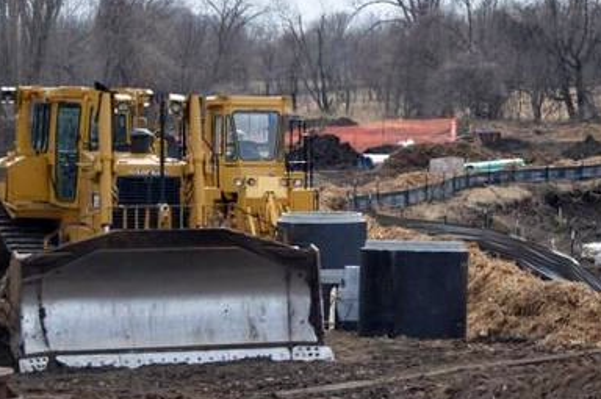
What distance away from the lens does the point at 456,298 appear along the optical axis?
16.6m

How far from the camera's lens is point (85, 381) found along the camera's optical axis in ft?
45.6

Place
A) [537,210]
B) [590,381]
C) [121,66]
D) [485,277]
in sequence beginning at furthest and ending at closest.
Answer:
1. [121,66]
2. [537,210]
3. [485,277]
4. [590,381]

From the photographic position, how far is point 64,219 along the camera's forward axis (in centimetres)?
1766

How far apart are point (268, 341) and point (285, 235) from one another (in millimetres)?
4007

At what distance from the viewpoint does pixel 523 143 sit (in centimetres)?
6984

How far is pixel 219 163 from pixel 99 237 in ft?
17.7

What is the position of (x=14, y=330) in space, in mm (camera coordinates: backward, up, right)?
(-14530, -1291, -2803)

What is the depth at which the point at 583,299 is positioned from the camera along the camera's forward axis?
58.7ft

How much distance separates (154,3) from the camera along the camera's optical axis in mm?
74559

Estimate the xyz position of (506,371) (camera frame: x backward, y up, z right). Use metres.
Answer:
(-12.04, -1.41, 1.68)

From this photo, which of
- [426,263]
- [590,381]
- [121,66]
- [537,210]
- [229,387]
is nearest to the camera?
[590,381]

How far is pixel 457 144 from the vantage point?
61409 millimetres

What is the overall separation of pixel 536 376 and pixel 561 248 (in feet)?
113

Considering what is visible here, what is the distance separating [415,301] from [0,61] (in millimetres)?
46541

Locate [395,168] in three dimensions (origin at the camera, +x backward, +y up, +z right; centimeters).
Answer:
(-5761, 122, 370)

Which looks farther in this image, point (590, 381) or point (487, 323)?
point (487, 323)

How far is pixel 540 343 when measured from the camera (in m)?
15.9

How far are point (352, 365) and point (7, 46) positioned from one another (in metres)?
48.0

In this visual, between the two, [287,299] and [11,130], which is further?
[11,130]

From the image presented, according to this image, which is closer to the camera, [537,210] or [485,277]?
[485,277]

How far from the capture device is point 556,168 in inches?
2236

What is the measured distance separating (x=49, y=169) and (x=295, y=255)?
13.0ft
